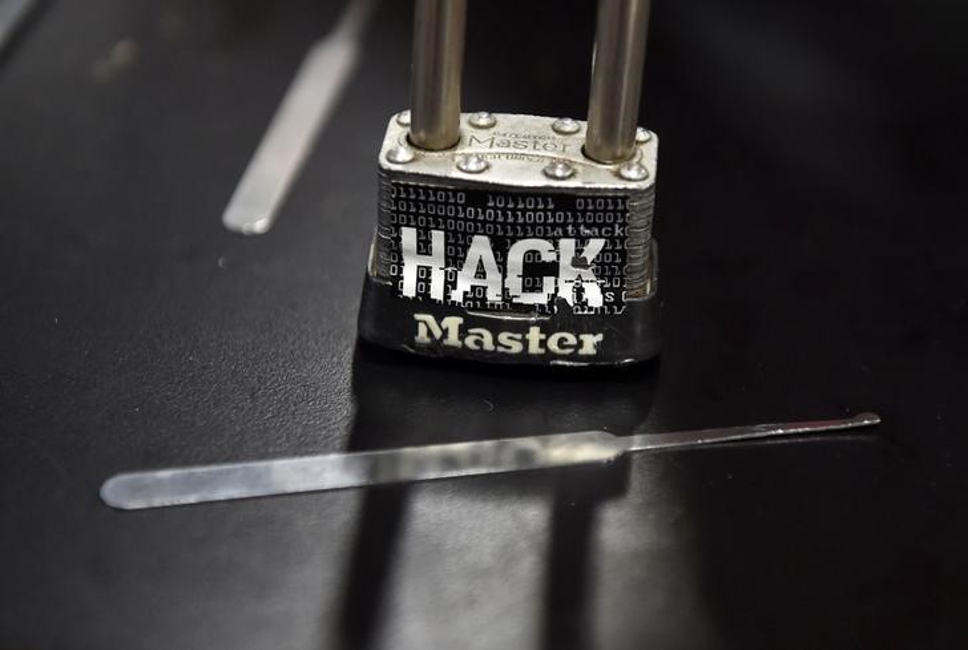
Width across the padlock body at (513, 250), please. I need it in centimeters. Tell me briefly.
The padlock body at (513, 250) is roughly 4.1 cm across.
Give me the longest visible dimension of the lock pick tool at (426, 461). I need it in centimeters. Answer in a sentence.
The actual length of the lock pick tool at (426, 461) is close to 11.1 cm.
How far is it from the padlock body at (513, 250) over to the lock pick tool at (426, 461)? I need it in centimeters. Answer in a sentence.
The actual distance between the padlock body at (513, 250) and the lock pick tool at (426, 461) is close to 3.3 cm.
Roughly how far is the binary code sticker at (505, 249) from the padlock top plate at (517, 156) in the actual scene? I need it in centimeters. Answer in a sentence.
Measured point to point, the binary code sticker at (505, 249) and the padlock top plate at (517, 156) are 1.3 cm apart.
